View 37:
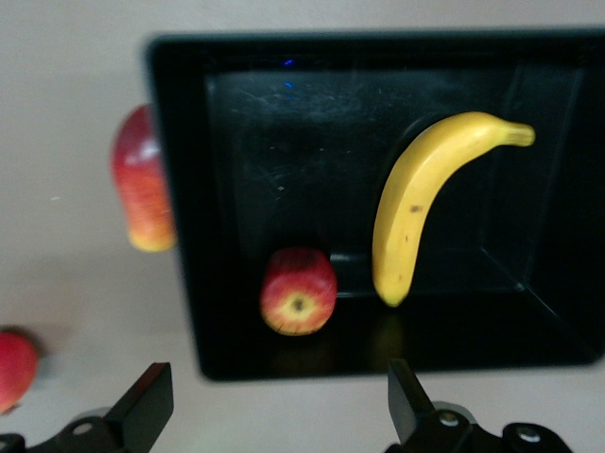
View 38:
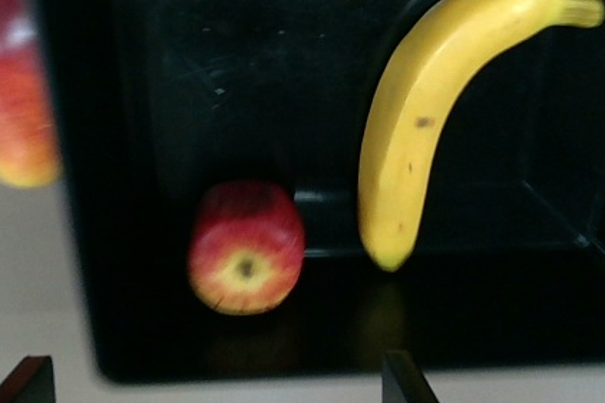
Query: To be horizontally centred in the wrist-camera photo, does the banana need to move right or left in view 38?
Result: Left
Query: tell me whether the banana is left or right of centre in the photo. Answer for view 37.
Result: Right
